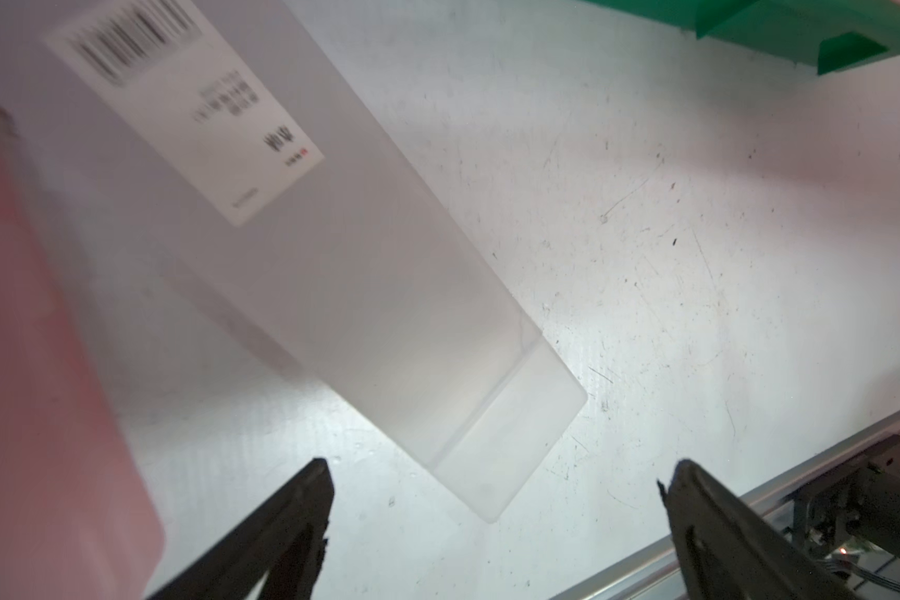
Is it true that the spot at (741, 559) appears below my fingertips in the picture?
yes
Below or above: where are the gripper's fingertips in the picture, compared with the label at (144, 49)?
below
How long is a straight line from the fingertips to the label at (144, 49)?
6.4 in
